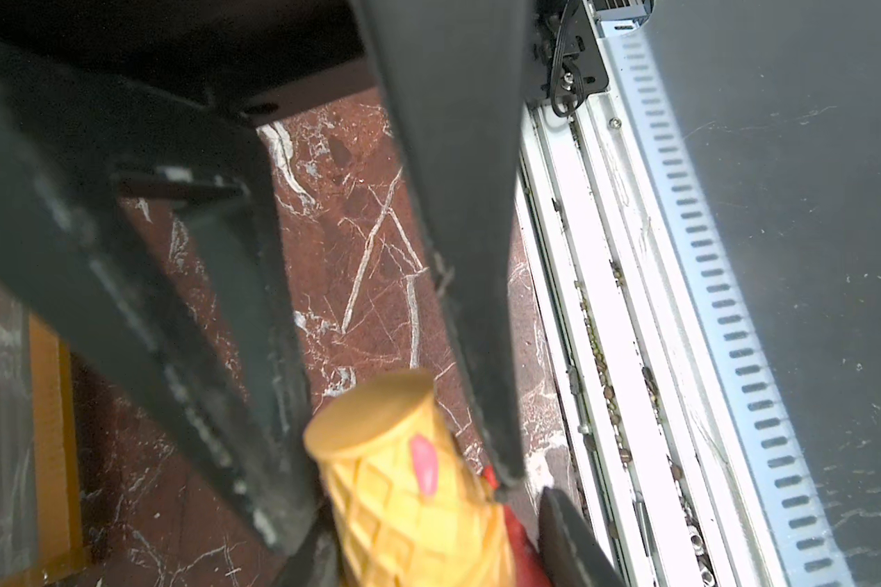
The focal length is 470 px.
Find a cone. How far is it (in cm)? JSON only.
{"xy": [428, 557], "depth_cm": 7.0}
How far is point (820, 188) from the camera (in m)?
0.365
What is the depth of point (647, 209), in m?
0.359
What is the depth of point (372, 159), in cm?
37.4
